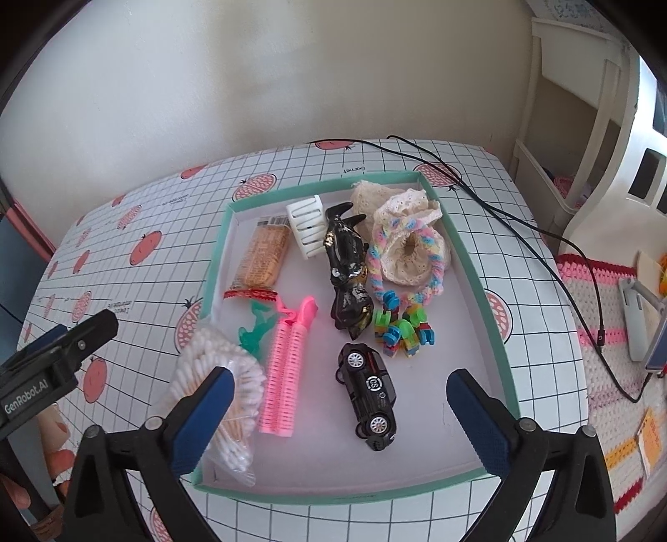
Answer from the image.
Input: For a vector drawn from the pastel scrunchie to the pink hair roller in image coordinates, does its horizontal component point right or left?
Output: left
Input: If I'm facing the camera, should I look to my right or left of the pink hair roller to find the pastel scrunchie?
Output: left
Input: Dragging both straight at the camera, does the black toy car reach it after the pastel scrunchie?
Output: no
Input: Compared with the black toy car, does the snack bar need the focus ring turned more toward minimum focus?
Output: no
